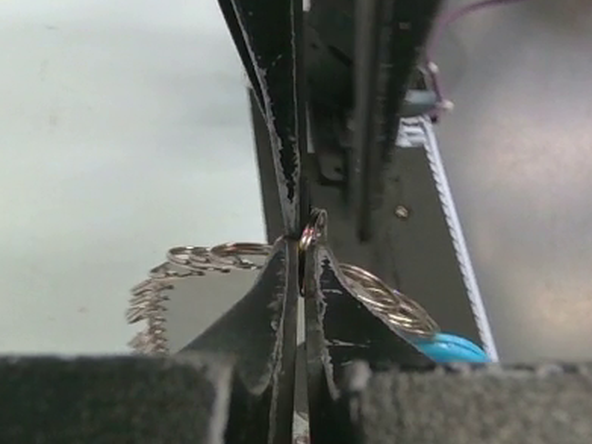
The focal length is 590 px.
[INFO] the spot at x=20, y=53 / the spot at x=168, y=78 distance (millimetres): 127
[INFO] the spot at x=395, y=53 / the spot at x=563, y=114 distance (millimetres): 546
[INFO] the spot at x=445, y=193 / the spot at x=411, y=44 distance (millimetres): 411
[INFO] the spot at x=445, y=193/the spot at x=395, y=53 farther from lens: spot at x=445, y=193
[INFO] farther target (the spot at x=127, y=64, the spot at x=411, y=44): spot at x=127, y=64
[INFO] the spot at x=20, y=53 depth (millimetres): 507
